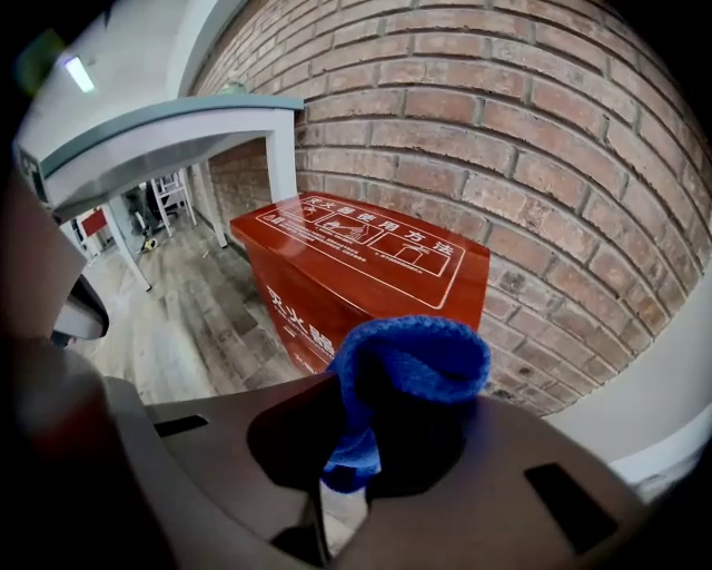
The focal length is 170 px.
| camera depth of the surface at (347,138) | 0.278 m |
| the surface at (492,291) observed depth | 0.270 m |
| estimated depth of the surface at (403,182) | 0.270 m |
| the surface at (320,241) z distance from camera | 0.186 m |
